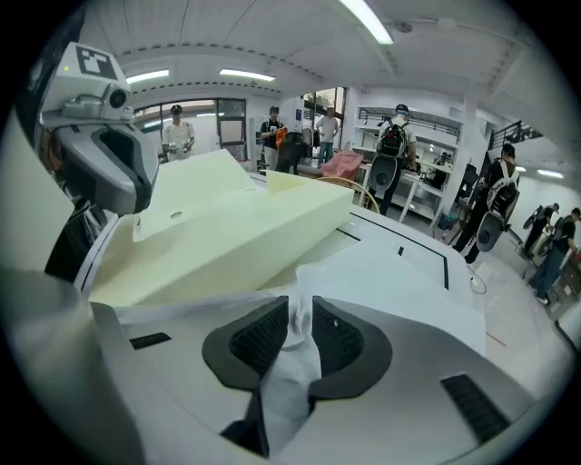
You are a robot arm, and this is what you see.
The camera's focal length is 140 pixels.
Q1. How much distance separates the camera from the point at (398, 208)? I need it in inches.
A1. 91.2 in

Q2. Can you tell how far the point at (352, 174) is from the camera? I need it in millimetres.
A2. 2428 mm

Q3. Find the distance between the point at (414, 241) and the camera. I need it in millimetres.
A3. 195 mm

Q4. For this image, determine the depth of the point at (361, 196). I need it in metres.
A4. 2.150 m

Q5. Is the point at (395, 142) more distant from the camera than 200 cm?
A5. No

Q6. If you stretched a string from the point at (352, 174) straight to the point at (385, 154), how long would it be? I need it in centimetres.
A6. 112.3 cm

